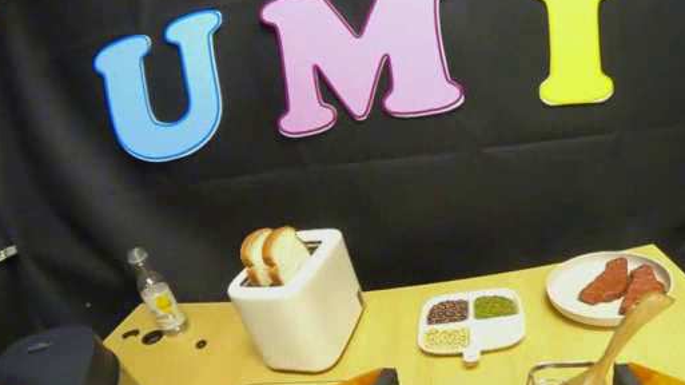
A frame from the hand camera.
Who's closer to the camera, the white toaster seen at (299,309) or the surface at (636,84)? white toaster seen at (299,309)
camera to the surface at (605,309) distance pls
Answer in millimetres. 522
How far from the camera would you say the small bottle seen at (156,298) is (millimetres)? 749
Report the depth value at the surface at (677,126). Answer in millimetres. 720
